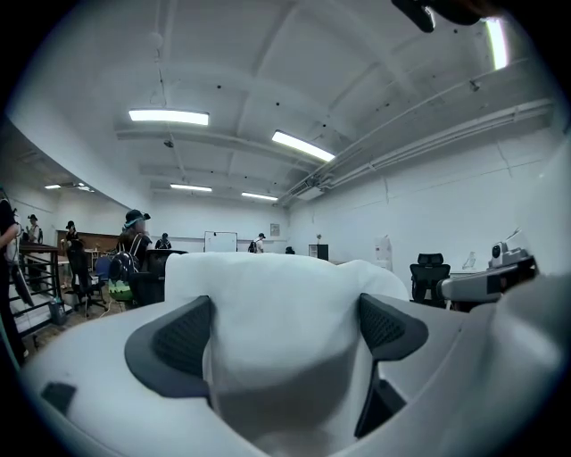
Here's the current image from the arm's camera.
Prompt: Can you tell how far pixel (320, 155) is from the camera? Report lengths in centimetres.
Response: 245.5 centimetres

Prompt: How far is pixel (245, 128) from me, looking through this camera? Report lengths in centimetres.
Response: 266.2 centimetres

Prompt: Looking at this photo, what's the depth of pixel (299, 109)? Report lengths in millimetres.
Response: 2229 millimetres

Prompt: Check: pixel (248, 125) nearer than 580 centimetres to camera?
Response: yes

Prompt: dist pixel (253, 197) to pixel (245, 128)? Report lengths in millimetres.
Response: 3134 millimetres

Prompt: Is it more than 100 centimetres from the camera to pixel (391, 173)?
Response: yes

